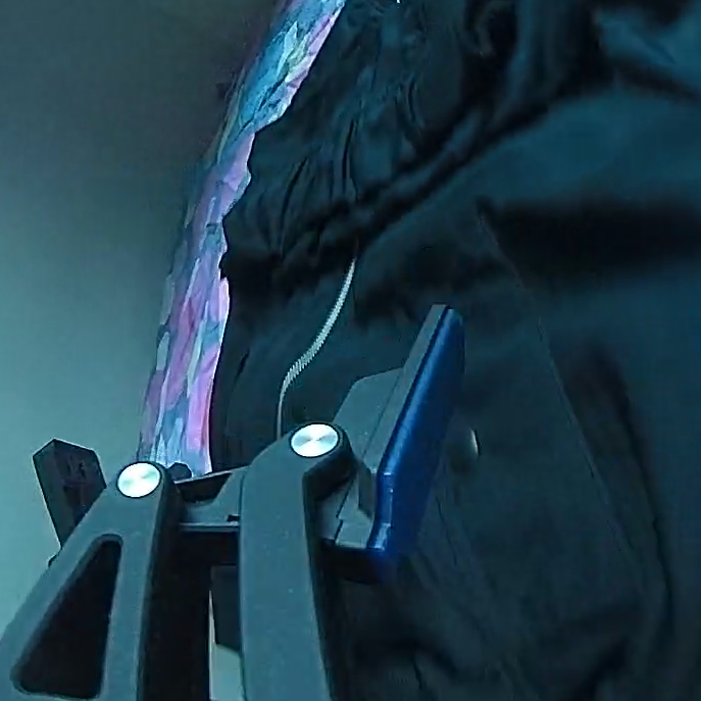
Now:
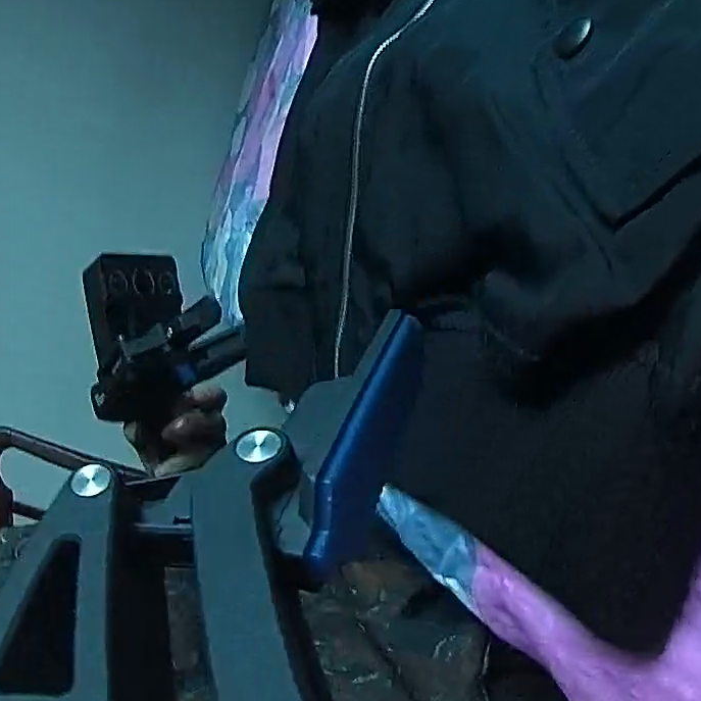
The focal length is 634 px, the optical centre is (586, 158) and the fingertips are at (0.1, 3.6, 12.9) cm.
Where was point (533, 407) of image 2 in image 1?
out of view
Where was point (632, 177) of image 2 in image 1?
[532, 629]
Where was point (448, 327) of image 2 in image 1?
[392, 678]
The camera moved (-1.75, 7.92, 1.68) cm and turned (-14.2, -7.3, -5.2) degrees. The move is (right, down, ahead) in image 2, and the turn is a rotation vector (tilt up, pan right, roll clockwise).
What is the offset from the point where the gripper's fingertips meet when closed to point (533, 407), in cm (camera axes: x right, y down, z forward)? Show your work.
In image 1: out of view, so can't triangulate
Estimated depth ≈ 15.2 cm
Right of the camera ≈ -1.4 cm
Down from the camera ≈ 6.4 cm
Offset = (right, down, depth) − fingertips = (-1.4, 6.4, 15.2) − (0.1, 3.6, 12.9) = (-1.5, 2.8, 2.3) cm
Is that point where the fingertips would close? no
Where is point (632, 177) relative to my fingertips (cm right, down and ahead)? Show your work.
In image 1: (532, 629)
Lens distortion: too large to triangulate
Estimated depth ≈ 14.1 cm
Right of the camera = (x − centre x) × depth ÷ focal length = (632 − 586) × 14.1 ÷ 634 = 1.0 cm
Down from the camera = (y − centre y) × depth ÷ focal length = (177 − 158) × 14.1 ÷ 634 = 0.4 cm
Offset = (right, down, depth) − fingertips = (1.0, 0.4, 14.1) − (0.1, 3.6, 12.9) = (0.9, -3.2, 1.2) cm
Is that point where the fingertips would close? no
